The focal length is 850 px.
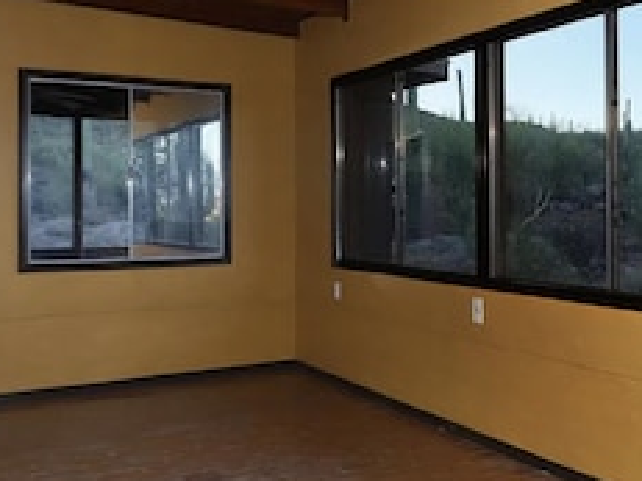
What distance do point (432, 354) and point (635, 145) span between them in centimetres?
196

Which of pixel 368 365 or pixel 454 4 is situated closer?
pixel 454 4

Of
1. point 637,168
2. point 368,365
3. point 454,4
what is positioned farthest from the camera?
point 368,365

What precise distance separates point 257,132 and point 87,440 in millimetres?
2672

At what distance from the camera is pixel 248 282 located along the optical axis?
6.87 meters

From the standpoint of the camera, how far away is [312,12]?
6.02 metres

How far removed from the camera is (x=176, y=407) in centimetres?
586

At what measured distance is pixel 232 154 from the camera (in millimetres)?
6782

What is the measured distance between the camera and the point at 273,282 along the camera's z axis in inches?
273

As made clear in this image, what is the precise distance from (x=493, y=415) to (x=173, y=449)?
1701 mm

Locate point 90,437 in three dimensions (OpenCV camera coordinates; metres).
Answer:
(-1.20, 1.09, 5.23)

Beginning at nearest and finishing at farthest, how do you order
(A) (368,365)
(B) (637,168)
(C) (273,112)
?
(B) (637,168), (A) (368,365), (C) (273,112)

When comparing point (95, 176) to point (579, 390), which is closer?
point (579, 390)

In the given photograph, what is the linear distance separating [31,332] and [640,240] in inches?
170

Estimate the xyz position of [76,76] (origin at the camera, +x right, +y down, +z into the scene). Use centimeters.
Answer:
(-157, -112, 633)

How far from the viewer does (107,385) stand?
6.50 m

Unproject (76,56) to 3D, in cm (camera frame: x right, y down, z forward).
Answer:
(-157, -126, 632)

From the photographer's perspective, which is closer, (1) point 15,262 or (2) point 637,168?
(2) point 637,168

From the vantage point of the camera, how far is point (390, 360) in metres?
5.48

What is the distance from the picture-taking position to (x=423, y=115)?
5.21 metres

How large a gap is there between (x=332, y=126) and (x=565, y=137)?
255cm

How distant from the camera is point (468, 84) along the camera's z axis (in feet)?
15.3

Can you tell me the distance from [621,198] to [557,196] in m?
0.49
